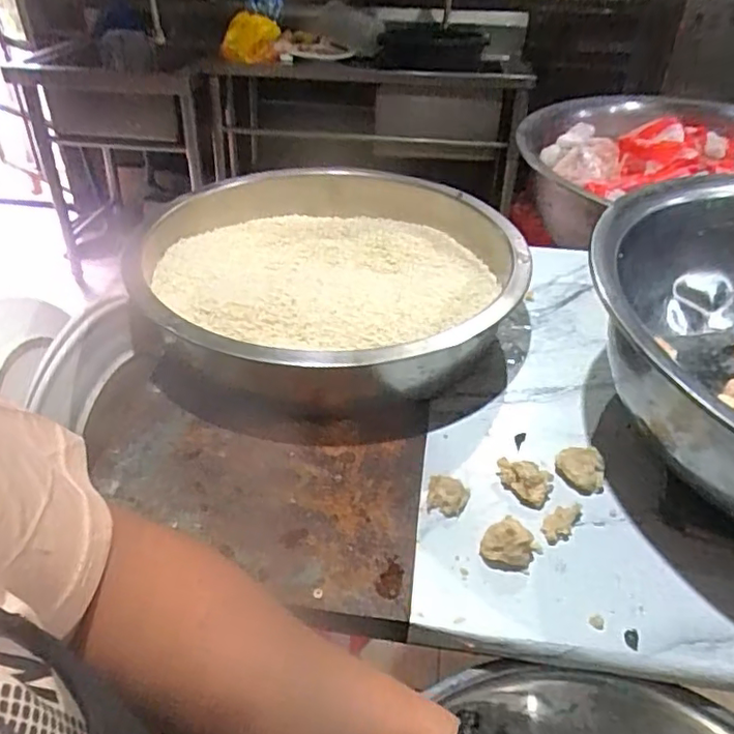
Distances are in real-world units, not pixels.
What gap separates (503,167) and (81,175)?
1722 millimetres

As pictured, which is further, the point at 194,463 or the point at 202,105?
the point at 202,105

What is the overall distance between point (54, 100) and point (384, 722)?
241.2 centimetres

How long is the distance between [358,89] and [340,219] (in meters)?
1.56

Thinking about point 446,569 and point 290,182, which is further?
point 290,182

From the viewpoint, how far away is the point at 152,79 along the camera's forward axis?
2.13m

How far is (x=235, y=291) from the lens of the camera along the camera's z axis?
58.7 cm

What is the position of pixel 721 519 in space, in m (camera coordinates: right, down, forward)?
(0.242, 0.104, 0.435)

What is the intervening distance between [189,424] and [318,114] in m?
2.19

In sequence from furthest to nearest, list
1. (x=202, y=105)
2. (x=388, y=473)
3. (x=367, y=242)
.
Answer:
1. (x=202, y=105)
2. (x=367, y=242)
3. (x=388, y=473)

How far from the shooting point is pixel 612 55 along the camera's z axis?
237.8cm

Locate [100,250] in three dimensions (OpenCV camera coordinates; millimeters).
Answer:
(-1011, -445, 2318)

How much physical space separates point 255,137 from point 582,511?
1.92m

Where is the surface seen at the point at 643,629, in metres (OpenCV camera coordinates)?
(0.166, 0.158, 0.384)

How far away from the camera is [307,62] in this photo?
2214 millimetres

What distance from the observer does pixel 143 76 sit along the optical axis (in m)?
2.11

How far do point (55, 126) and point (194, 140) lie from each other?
1.929ft

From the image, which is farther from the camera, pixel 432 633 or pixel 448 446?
pixel 448 446

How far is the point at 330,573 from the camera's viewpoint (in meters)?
0.41

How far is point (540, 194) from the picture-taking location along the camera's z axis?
3.216 feet

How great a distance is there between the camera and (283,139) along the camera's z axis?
6.694 ft

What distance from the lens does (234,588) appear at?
30.8 centimetres

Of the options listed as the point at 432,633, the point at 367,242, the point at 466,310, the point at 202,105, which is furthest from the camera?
the point at 202,105
